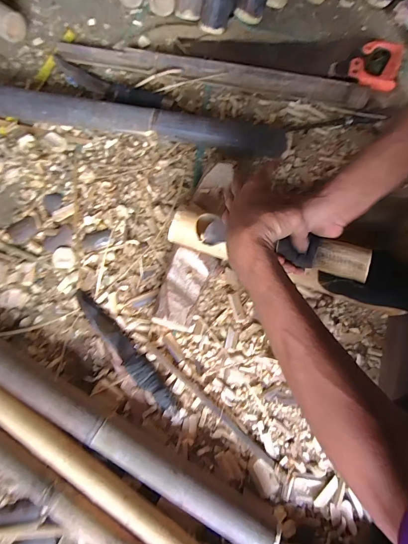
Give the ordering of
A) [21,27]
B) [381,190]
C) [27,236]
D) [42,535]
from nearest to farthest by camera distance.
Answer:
[381,190]
[42,535]
[27,236]
[21,27]

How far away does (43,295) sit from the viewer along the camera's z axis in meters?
0.537

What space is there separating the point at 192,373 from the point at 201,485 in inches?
6.34

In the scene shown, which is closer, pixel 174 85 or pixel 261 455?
pixel 261 455

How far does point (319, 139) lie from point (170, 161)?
332 millimetres

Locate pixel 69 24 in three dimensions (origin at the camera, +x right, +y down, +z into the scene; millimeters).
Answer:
(-310, -567, 656)

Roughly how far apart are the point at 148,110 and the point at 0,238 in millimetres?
382

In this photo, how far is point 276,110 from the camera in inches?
25.81

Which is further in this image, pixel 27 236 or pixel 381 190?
pixel 27 236

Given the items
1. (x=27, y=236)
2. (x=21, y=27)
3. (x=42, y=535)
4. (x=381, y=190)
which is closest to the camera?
(x=381, y=190)

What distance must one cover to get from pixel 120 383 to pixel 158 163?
434 millimetres

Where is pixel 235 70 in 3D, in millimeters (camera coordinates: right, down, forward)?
(67, -438, 647)

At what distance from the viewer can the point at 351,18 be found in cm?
74.2

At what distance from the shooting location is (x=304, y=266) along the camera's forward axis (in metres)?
0.420

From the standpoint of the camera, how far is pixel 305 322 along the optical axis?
282 millimetres

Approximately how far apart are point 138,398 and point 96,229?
32.1 cm

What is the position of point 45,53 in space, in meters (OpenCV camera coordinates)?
(-0.357, -0.490, 0.639)

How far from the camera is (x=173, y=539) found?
0.438 metres

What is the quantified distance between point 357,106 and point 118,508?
2.844 feet

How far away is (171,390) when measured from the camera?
515 millimetres

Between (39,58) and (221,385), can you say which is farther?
(39,58)

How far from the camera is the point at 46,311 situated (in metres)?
0.530

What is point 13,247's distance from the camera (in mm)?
550
